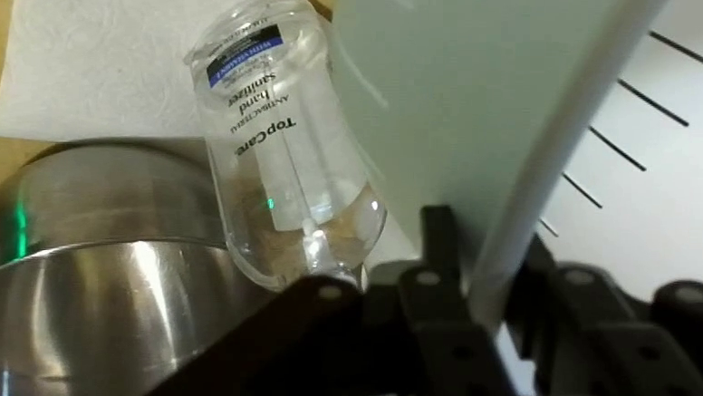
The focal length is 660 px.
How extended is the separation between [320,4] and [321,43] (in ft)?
0.128

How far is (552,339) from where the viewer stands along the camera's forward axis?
124 millimetres

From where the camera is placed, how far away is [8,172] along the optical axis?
19.84 inches

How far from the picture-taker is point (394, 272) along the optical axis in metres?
0.138

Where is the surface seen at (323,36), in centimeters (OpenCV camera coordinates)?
(-1.9, -11.3, 46.1)

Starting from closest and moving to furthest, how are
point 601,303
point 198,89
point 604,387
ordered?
1. point 604,387
2. point 601,303
3. point 198,89

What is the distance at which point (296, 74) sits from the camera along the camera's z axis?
419 millimetres

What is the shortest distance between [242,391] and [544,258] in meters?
0.072

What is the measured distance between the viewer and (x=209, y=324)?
0.598 meters

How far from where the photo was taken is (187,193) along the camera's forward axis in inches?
18.15

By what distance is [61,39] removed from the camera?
431mm

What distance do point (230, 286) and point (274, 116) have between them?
0.821ft

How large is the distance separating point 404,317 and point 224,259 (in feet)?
1.629

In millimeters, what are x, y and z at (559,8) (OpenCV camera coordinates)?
(37, -34, 119)

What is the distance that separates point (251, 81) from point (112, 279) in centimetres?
26.5

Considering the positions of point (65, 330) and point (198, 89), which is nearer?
point (198, 89)

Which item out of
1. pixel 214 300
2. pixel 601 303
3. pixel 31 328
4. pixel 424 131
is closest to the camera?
pixel 601 303

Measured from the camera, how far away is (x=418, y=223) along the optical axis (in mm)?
162

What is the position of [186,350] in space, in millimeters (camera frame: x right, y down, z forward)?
(-148, 136, 595)

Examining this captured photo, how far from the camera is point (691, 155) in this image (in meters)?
0.263

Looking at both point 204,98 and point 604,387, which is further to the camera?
point 204,98

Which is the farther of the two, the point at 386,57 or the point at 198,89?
the point at 198,89

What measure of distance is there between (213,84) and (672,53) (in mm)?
271
